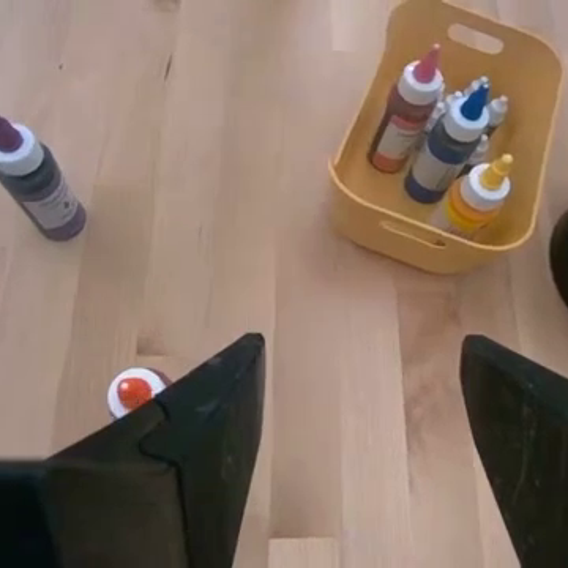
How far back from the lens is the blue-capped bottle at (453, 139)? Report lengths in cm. 35.0 centimeters
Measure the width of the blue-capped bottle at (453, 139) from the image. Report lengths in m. 0.030 meters
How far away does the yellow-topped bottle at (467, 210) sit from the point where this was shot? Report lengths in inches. 13.1 inches
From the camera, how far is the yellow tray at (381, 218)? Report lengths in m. 0.339 meters
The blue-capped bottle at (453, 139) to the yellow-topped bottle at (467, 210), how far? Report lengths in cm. 5.4 centimeters
